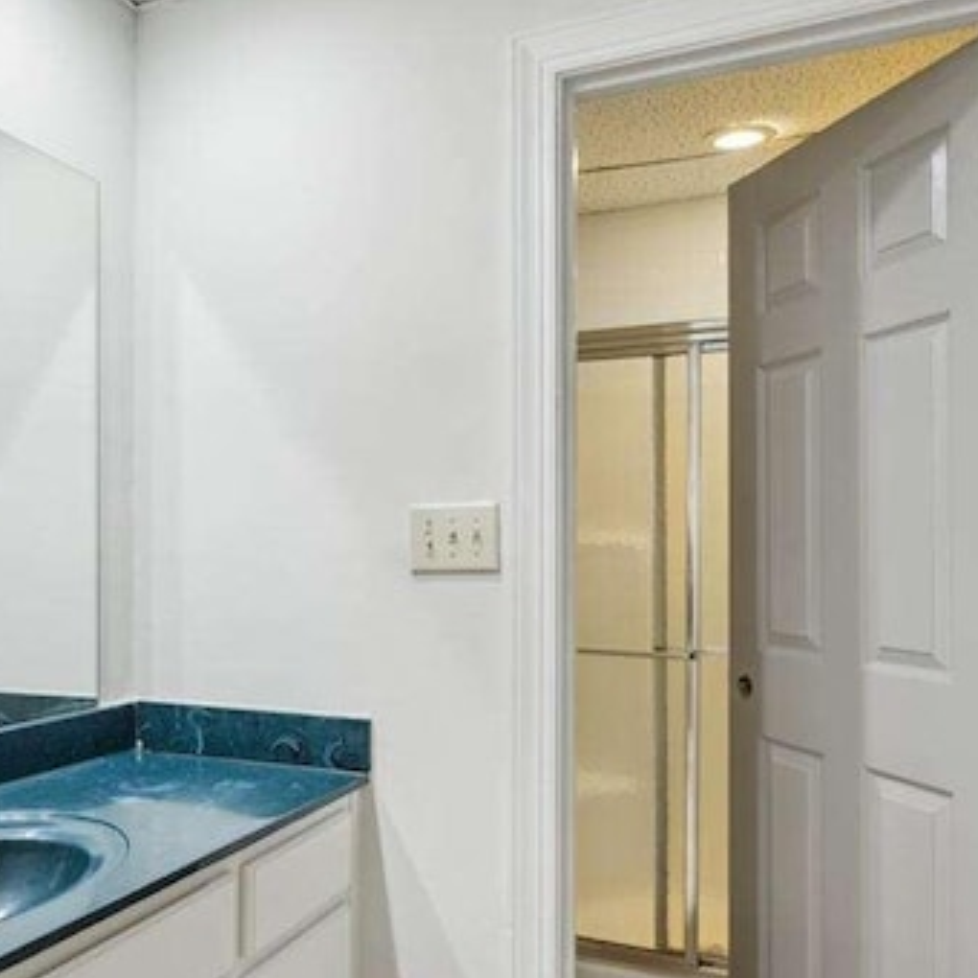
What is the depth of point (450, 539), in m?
1.646
